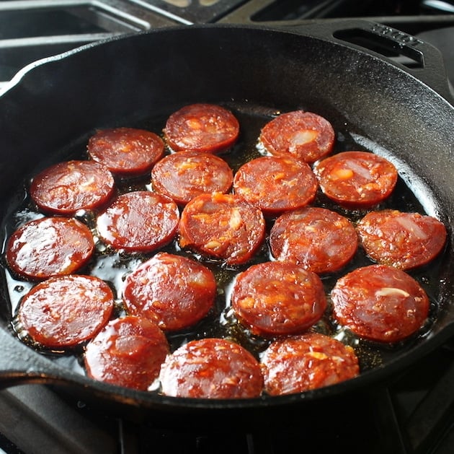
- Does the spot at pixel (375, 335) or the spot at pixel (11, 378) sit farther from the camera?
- The spot at pixel (375, 335).
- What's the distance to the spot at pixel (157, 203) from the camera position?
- ~47.0 cm.
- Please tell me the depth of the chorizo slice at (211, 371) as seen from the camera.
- ~37.9 cm.
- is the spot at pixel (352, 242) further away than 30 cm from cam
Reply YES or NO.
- YES.
